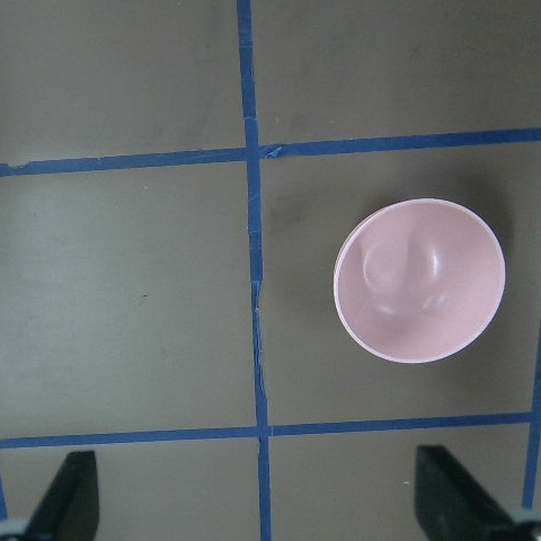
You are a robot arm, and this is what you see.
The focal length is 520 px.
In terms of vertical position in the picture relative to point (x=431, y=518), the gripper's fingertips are further up.
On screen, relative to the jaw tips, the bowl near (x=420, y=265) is higher.
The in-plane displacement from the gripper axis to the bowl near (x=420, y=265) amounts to 14.8 centimetres right and 3.7 centimetres up.
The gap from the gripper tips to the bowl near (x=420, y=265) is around 30.0 centimetres.
